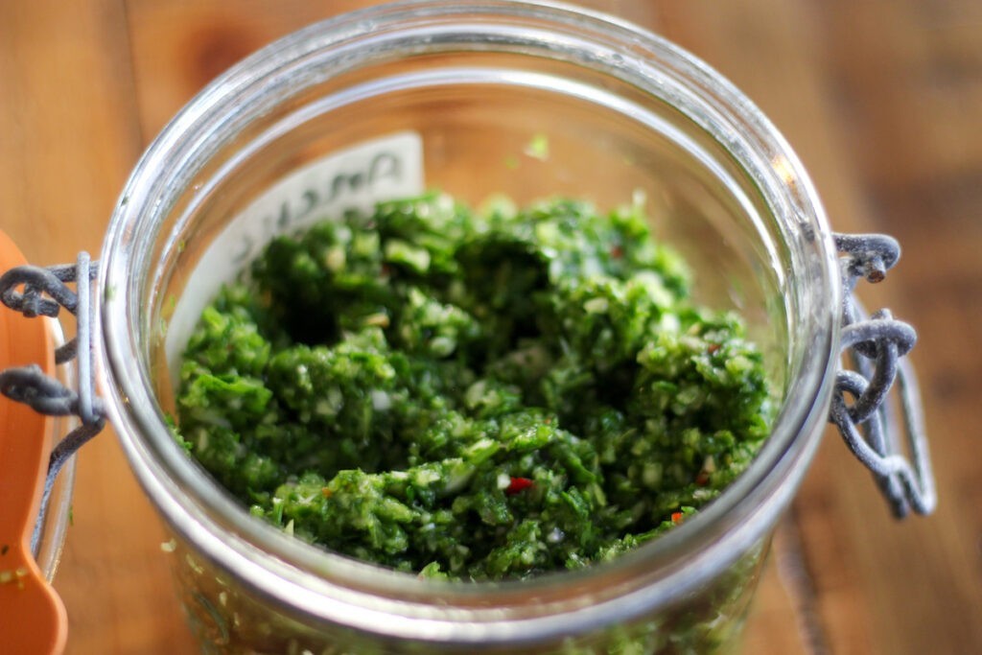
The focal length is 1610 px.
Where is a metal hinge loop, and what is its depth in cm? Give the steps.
Pixel: (877, 381)
Opposite edges: (854, 236), (901, 517)
Span in pixels = sqrt((901 - 854)**2 + (517 - 236)**2) = 285 px
Physical span ~ 3.6 cm
Distance = focal length * physical span / span in pixels = 1610 * 3.6 / 285 = 20.3 cm
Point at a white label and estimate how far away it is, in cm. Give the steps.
Pixel: (295, 214)
Opposite edges: (164, 341), (415, 133)
Span in pixels = sqrt((415 - 164)**2 + (341 - 133)**2) = 326 px
Physical span ~ 4.6 cm
Distance = focal length * physical span / span in pixels = 1610 * 4.6 / 326 = 22.7 cm
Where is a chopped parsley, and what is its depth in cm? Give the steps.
Pixel: (473, 390)
Opposite edges: (182, 380), (767, 395)
Span in pixels = sqrt((767 - 182)**2 + (395 - 380)**2) = 585 px
Physical span ~ 7.6 cm
Distance = focal length * physical span / span in pixels = 1610 * 7.6 / 585 = 20.9 cm
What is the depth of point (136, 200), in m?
0.20
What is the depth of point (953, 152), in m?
0.28
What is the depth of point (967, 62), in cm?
29.0
